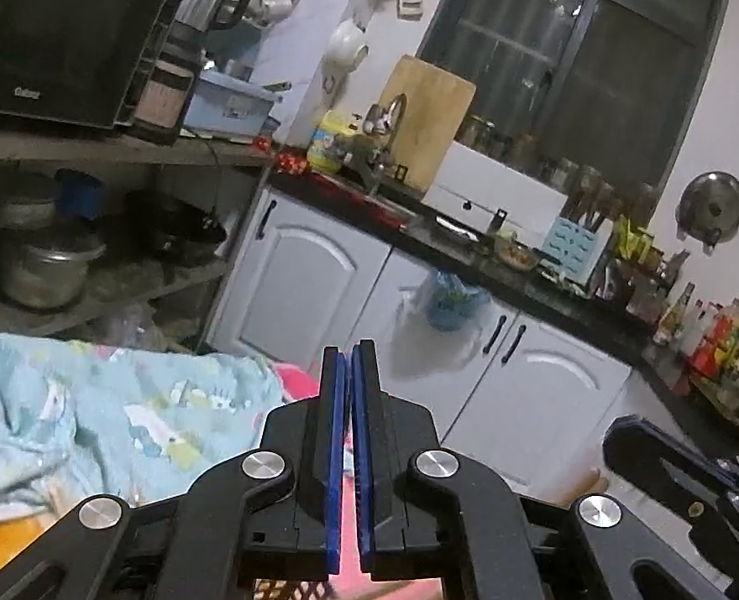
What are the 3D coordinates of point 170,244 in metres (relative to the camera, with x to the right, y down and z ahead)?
(-0.521, -0.139, 1.287)

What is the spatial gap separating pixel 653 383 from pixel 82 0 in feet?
4.97

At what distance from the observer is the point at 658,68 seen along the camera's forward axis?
1.76 m

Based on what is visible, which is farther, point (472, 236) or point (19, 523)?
point (472, 236)

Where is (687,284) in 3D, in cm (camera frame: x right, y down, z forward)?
(126.3, -2.7, 178.1)

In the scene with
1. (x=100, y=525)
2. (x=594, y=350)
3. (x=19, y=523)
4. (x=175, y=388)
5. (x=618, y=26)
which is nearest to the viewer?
(x=100, y=525)

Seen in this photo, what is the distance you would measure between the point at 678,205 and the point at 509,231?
0.72 m

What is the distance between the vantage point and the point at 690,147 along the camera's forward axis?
1724mm

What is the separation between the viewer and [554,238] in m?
1.88

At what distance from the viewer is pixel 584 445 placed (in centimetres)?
149.6

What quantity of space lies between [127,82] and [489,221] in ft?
4.88

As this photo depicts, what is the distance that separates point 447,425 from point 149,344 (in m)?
0.91

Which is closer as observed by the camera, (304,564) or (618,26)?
(304,564)

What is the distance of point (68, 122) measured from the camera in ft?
2.17

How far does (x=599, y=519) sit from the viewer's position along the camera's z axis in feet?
0.22

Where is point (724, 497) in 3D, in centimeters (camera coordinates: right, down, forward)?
(11.0, 6.4, 12.5)

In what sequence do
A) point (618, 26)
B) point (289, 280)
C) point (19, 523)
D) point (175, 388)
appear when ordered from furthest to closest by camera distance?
point (618, 26)
point (289, 280)
point (175, 388)
point (19, 523)

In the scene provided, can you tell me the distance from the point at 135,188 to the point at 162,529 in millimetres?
1599

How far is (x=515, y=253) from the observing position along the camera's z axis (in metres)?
1.73

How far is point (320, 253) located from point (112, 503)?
4.829 feet

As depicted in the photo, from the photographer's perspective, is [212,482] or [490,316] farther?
[490,316]

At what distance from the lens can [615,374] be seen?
1.43 m

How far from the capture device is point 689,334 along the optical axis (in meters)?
1.66
